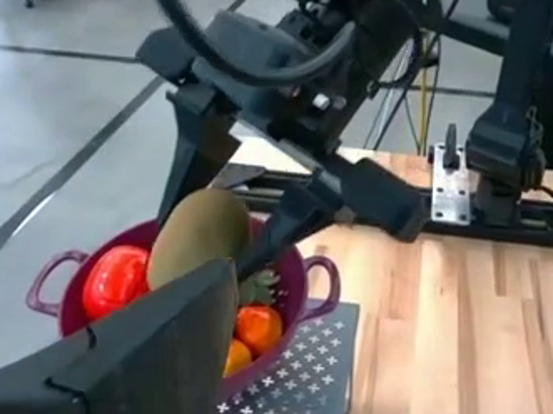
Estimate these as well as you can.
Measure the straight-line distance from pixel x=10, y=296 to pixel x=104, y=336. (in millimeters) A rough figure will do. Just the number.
1909
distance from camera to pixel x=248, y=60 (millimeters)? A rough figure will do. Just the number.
245
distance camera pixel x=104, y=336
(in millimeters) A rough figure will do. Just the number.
77
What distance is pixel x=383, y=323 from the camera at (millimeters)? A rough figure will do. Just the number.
575
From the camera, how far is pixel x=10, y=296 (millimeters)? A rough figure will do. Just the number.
1801
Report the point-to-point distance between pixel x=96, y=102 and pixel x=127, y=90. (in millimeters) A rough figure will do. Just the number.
172
